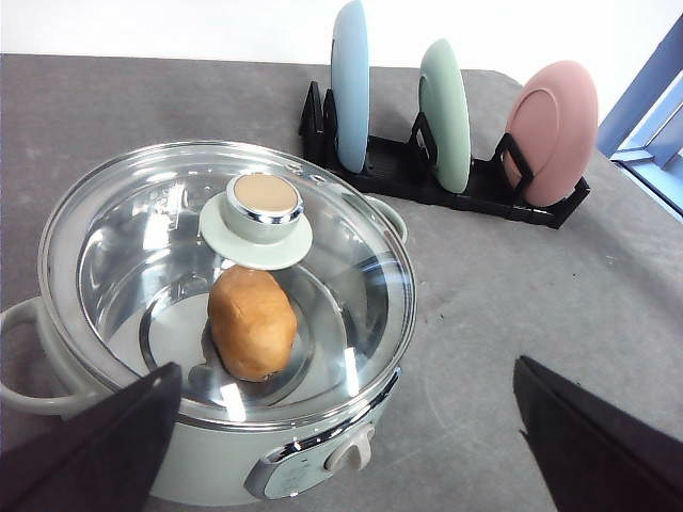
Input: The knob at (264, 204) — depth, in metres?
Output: 0.284
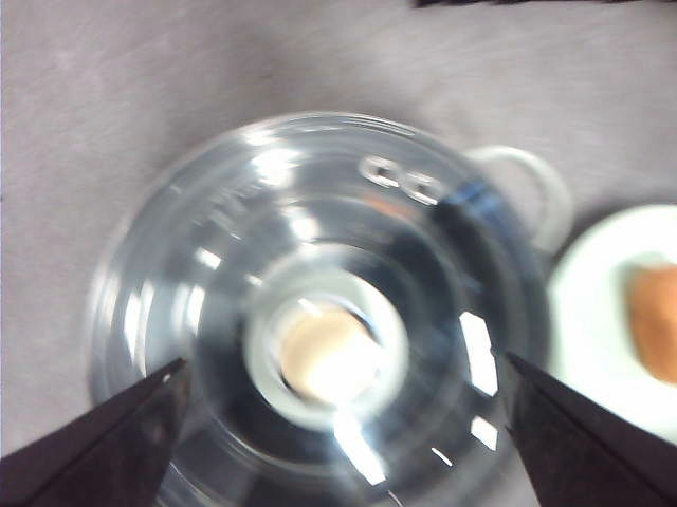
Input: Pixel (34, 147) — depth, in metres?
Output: 0.399
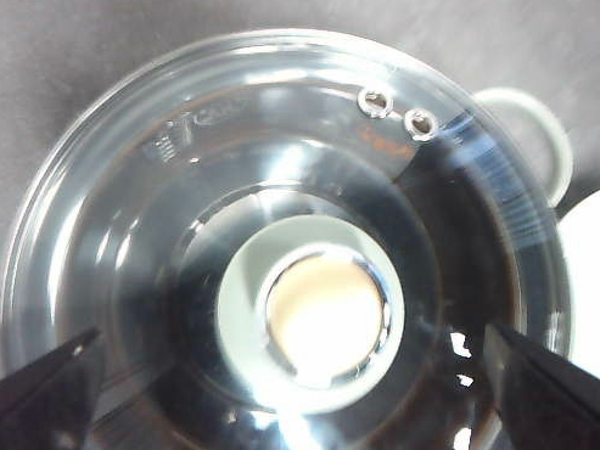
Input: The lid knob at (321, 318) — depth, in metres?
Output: 0.181
